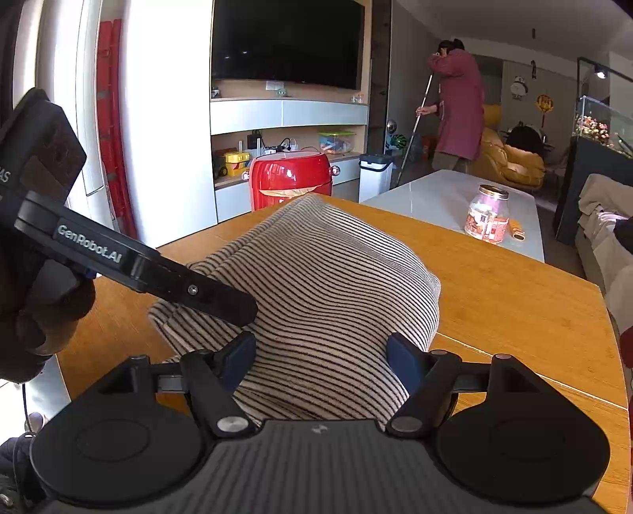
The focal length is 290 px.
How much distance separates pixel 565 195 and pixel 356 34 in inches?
91.19

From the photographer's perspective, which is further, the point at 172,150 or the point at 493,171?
the point at 493,171

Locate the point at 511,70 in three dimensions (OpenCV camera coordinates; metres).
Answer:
(3.694, -3.826, 3.828)

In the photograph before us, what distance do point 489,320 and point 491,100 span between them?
21.049 feet

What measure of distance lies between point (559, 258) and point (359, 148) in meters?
2.073

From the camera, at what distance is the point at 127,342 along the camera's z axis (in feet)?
0.744

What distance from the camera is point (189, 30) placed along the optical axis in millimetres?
1059

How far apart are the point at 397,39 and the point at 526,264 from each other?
11.620 ft

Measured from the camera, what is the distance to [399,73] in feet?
9.391

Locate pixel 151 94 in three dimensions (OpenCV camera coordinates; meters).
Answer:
(-0.859, -0.885, 1.130)

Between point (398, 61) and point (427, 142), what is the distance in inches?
69.08

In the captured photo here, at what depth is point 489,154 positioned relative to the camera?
189.8 centimetres

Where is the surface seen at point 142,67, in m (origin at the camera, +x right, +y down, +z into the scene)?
(-0.896, -1.012, 1.026)

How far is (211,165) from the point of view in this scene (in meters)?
1.545

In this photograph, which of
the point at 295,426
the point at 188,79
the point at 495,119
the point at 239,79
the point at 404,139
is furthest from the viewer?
the point at 404,139

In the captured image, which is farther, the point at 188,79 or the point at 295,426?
the point at 188,79

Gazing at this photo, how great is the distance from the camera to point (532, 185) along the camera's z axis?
1.888 meters

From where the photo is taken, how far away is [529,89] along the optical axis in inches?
148.38

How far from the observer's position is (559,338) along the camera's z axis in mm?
235

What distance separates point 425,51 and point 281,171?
4181 mm

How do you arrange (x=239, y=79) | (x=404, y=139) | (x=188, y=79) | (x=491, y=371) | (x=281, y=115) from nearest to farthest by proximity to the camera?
(x=491, y=371) < (x=188, y=79) < (x=239, y=79) < (x=281, y=115) < (x=404, y=139)

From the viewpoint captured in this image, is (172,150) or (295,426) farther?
(172,150)

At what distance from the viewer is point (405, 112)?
10.829 feet
